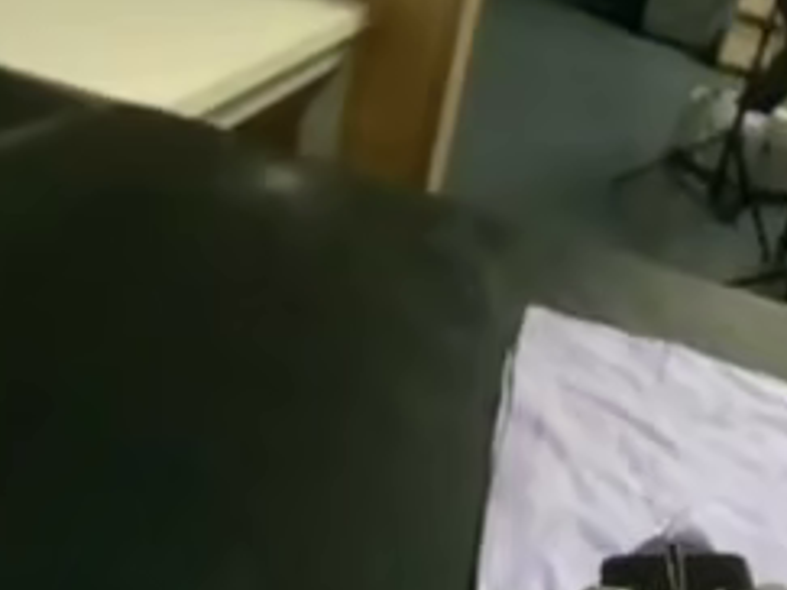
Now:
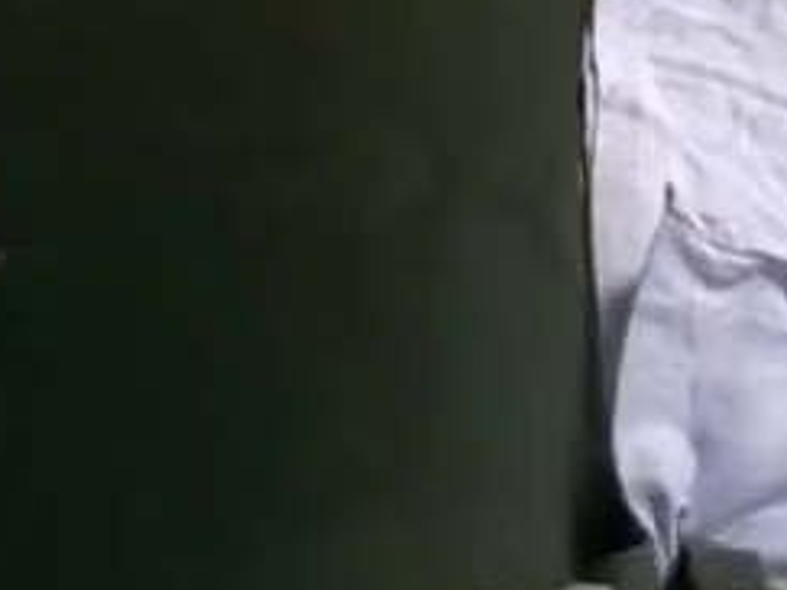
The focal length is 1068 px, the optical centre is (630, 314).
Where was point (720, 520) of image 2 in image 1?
out of view
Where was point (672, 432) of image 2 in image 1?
out of view
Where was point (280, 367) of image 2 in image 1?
out of view
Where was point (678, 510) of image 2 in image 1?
out of view
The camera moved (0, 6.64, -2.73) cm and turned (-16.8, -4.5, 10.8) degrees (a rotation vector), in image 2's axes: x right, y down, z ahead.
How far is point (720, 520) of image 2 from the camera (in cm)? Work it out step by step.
Match in image 1: out of view, so can't triangulate
Depth by eye ≈ 26.1 cm
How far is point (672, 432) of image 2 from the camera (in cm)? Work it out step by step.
Match in image 1: out of view, so can't triangulate
Depth by eye ≈ 26.9 cm
